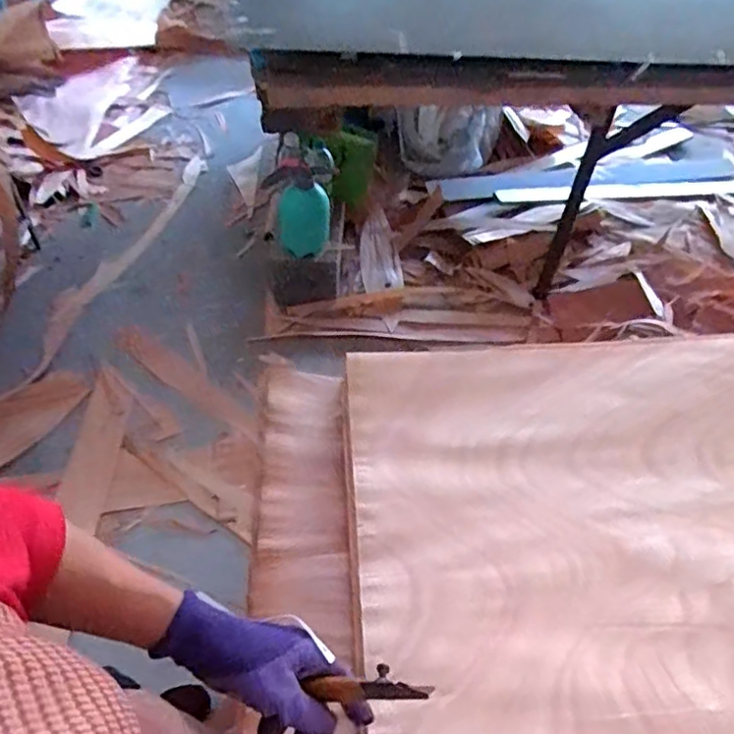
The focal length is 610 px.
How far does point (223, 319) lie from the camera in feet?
6.077

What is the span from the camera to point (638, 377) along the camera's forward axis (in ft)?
2.449

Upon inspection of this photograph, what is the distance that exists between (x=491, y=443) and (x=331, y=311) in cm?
121.2

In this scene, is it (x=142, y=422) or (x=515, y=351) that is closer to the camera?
(x=515, y=351)

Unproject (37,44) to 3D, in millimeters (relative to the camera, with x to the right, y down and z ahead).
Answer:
(-854, -835, 1577)

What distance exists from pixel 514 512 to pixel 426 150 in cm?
191.6

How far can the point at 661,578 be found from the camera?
1.924 feet

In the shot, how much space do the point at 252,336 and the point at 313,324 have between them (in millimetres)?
186

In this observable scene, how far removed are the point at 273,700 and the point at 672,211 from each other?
221.1 centimetres

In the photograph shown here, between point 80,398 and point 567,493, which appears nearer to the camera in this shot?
point 567,493

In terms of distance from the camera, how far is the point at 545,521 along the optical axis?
63.3cm

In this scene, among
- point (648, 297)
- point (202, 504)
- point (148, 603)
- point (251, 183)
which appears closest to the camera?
point (148, 603)

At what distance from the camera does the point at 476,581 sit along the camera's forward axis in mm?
594

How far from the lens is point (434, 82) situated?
1.168 m

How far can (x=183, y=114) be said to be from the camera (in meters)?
2.496

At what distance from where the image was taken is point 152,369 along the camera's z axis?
5.649ft

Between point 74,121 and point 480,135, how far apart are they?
1579 mm

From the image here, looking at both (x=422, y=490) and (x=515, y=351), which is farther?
(x=515, y=351)

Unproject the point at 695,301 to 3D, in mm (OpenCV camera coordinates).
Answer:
(993, -199, 1865)

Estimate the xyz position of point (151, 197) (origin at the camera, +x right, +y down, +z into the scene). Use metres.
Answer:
(-0.782, -0.613, 2.210)

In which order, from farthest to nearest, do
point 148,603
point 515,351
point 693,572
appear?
point 515,351 → point 693,572 → point 148,603

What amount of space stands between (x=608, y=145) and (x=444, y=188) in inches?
27.28

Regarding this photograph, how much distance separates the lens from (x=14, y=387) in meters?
1.666
